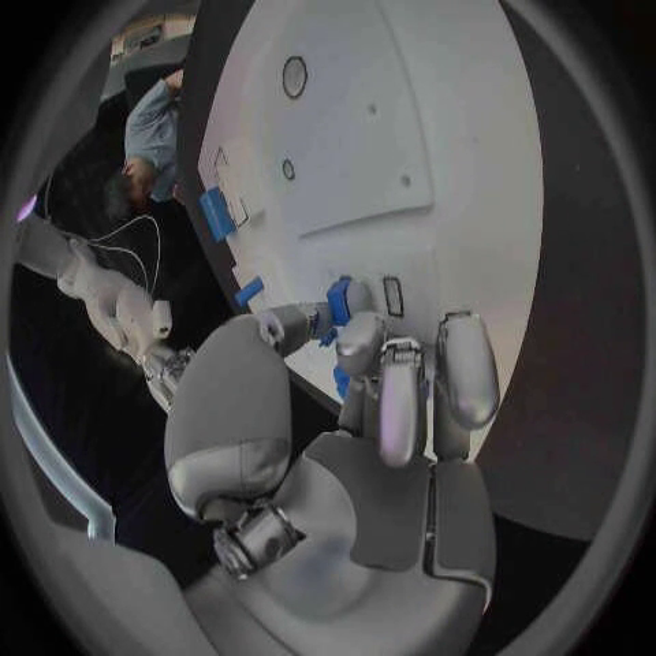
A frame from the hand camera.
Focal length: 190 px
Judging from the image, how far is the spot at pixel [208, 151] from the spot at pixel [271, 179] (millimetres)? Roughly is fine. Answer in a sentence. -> The Euclidean distance from the spot at pixel [208, 151] to the spot at pixel [271, 179] measures 165 mm.
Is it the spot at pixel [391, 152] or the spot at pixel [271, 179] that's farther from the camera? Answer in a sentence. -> Given the spot at pixel [391, 152] and the spot at pixel [271, 179], the farther one from the lens is the spot at pixel [271, 179].
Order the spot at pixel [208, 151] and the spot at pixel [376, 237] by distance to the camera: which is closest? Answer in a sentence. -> Between the spot at pixel [376, 237] and the spot at pixel [208, 151], the nearer to the camera turns out to be the spot at pixel [376, 237].
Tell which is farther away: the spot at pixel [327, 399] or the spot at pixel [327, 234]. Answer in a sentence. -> For the spot at pixel [327, 399] versus the spot at pixel [327, 234], the deeper object is the spot at pixel [327, 399].
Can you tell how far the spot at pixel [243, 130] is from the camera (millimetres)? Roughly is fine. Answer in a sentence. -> As far as I can tell, the spot at pixel [243, 130] is 117 mm from the camera.
